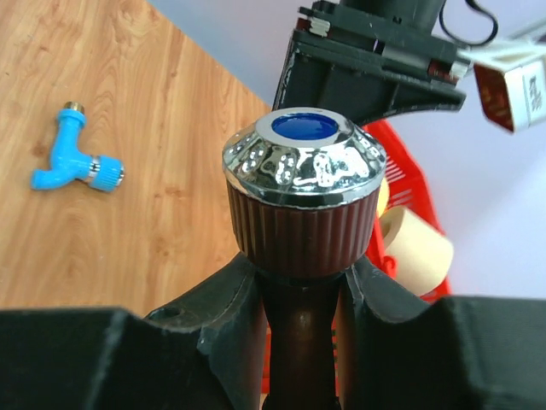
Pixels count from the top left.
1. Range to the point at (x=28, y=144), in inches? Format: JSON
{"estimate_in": 15.1}
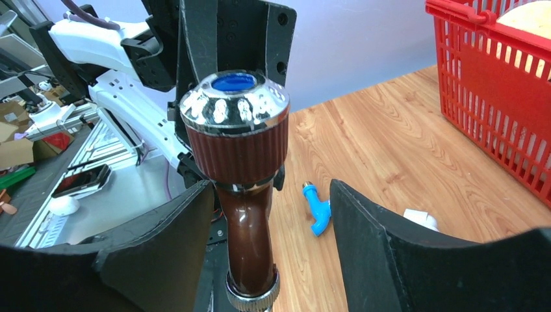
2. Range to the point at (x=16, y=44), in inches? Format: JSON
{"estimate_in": 24.3}
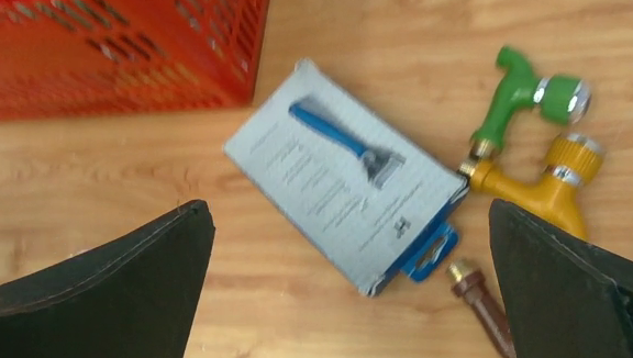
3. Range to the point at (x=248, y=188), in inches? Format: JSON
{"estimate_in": 17.7}
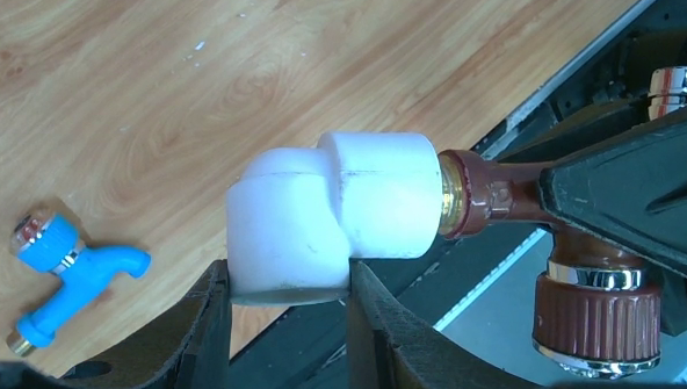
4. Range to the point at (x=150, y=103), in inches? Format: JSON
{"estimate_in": 13.6}
